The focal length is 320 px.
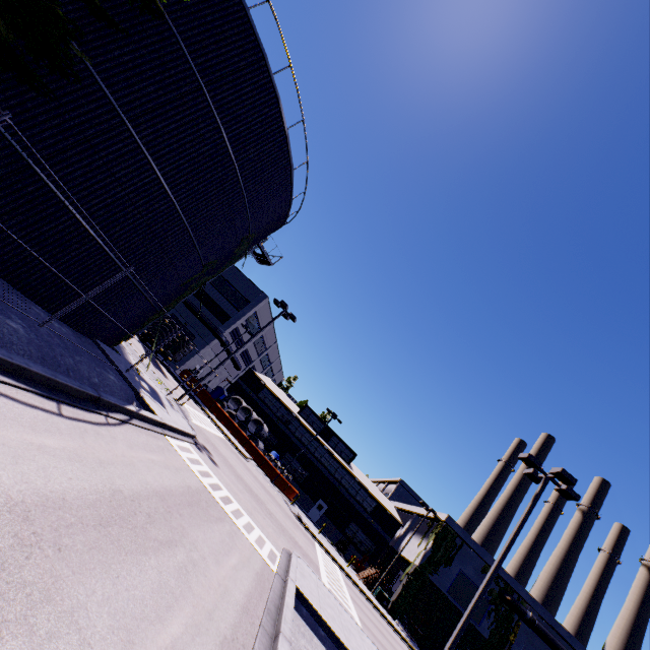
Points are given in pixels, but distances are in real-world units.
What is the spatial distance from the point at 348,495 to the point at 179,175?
140 ft

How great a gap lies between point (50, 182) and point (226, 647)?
13.0 metres

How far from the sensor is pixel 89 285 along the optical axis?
12453 mm

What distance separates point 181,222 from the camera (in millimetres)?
13727

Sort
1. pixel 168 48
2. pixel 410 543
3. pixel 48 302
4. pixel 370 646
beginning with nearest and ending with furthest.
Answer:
pixel 168 48, pixel 48 302, pixel 370 646, pixel 410 543

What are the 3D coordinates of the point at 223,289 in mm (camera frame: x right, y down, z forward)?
(-13963, -4841, 44906)

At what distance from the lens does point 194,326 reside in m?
42.2

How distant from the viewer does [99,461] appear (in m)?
6.82

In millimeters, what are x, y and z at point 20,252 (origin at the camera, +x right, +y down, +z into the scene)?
(-9710, -2318, 10375)

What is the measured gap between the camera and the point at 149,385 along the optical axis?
17.1 metres

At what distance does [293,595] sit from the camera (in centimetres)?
984

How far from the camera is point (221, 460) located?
20.0 metres

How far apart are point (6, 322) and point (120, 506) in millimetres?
5580

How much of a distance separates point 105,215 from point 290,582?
46.3 feet

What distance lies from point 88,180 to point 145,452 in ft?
29.5

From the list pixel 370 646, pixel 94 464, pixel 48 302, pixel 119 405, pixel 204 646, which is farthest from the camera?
pixel 370 646

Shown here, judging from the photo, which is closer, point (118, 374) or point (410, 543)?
point (118, 374)

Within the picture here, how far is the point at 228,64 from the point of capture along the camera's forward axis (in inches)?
480

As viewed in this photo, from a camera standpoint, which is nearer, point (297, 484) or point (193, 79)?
point (193, 79)

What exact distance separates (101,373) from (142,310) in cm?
487

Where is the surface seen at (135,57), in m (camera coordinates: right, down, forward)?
(-6.13, -8.67, 10.52)

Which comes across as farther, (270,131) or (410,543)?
(410,543)

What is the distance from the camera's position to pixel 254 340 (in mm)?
50938
